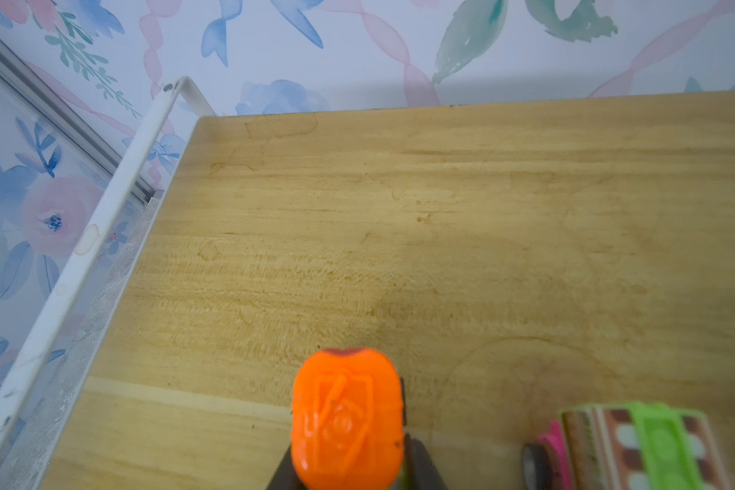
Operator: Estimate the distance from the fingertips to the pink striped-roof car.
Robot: 6.6 cm
